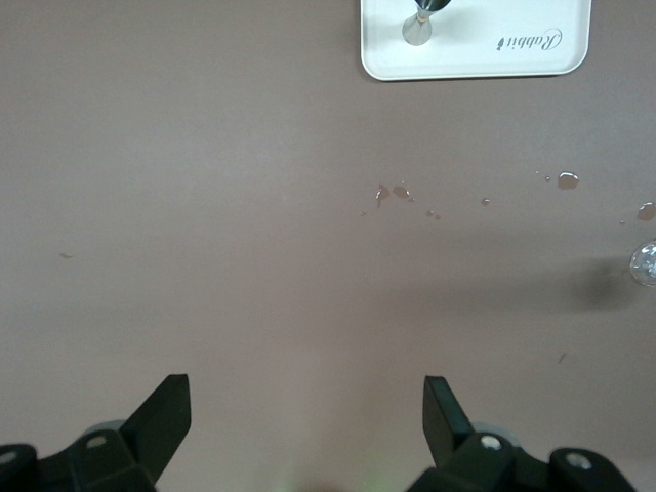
How far off is the surface at <232, 278> from whoever took this picture?
about 0.627 meters
What depth would a depth sensor at the camera report for the surface at <573, 230>?
about 0.584 meters
Tell me how far into the scene the surface at <94, 131> sits, measured from the camera.
about 0.603 meters
What's the depth to the surface at <548, 160>?
about 0.571 meters
Determine whether the surface at <298, 62> is located at a distance greater than 0.3 meters from the camera.
yes
What's the depth to the surface at <459, 345>?
about 0.622 meters
